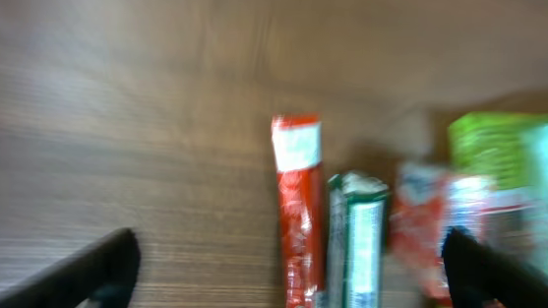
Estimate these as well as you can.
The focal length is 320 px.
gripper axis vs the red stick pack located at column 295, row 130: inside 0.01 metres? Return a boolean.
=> false
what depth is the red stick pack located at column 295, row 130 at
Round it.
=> 0.22 metres
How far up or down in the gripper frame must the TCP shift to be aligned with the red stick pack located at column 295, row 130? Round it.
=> 0.02 metres down
